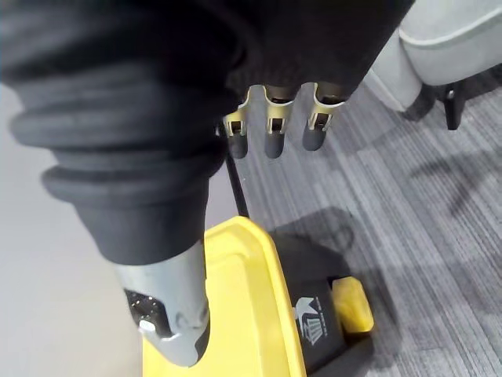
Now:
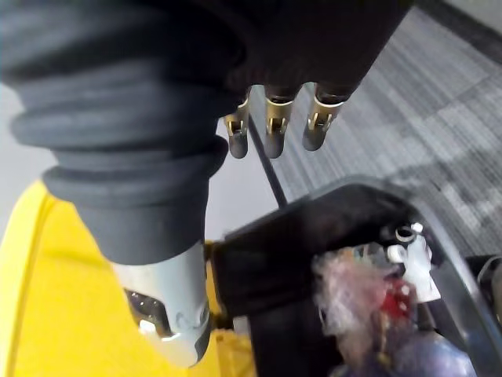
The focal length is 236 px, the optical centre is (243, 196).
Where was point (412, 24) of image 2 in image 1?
hidden
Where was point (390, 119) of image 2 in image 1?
[330, 155]
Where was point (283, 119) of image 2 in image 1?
on the gripper
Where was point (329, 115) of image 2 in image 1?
on the gripper
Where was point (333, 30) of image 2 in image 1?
on the gripper
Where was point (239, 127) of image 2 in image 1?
on the gripper
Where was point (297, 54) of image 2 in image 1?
on the gripper
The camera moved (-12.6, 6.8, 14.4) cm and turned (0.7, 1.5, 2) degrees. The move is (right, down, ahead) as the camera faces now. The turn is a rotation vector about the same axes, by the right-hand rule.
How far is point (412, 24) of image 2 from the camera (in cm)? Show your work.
In image 1: hidden, so can't triangulate
Depth by eye: about 59.2 cm
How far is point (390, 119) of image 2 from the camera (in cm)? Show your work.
In image 1: (330, 155)
Lens distortion: small
With the camera's turn undone = (330, 155) rotated by (-0.7, -1.5, -2) degrees = (321, 155)
Parallax in x = 321 - 390 = -69 px
Pixels from centre = 321 - 243 = 78 px
Depth = (focal length * move right - pixels from centre * move ahead) / parallax = (236 * (-12.6) - 78 * 14.4) / (-69) = (-2973.6 - 1123.2) / (-69) = -4096.8 / (-69) = 59.4 cm
